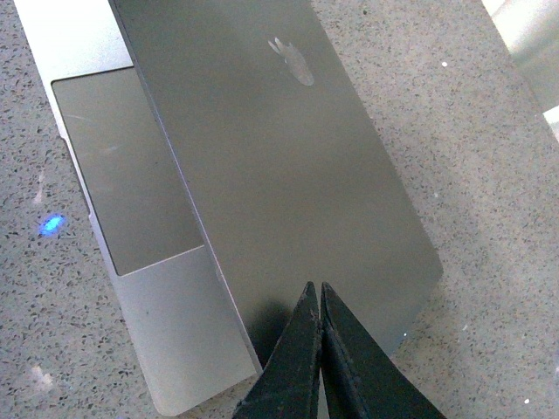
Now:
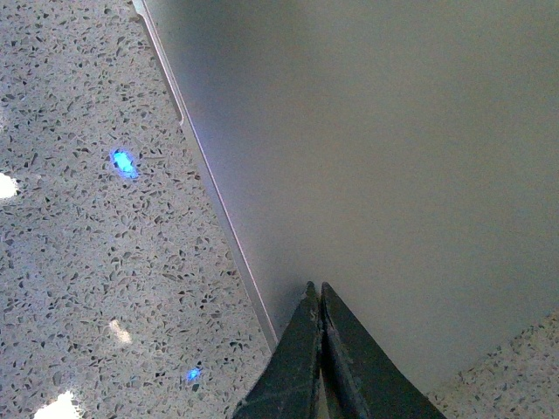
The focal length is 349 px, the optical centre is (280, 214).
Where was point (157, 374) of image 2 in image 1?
[61, 398]
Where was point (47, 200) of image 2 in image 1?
out of view
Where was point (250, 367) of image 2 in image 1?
[133, 389]
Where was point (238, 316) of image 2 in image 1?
[126, 352]
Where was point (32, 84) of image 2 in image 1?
out of view
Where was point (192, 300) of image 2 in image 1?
[92, 342]
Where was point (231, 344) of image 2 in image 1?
[120, 372]
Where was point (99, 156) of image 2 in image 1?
[26, 237]
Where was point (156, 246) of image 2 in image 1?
[67, 303]
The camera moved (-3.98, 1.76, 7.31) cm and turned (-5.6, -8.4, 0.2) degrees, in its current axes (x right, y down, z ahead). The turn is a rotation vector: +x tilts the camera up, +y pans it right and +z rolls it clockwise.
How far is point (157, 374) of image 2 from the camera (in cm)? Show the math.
In image 1: (61, 398)
Lens distortion: small
Corrected for the turn = (61, 398) rotated by (5.6, 8.4, -0.2) degrees = (135, 346)
Parallax in y = 346 - 374 = -28 px
Pixels from centre = 346 - 214 = 132 px
Depth = (focal length * move down - pixels from centre * move ahead) / parallax = (349 * 1.76 - 132 * 7.31) / (-28) = (614.24 - 964.92) / (-28) = -350.68 / (-28) = 12.5 cm
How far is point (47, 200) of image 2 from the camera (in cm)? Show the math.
In image 1: out of view, so can't triangulate
Estimated depth ~ 13.7 cm
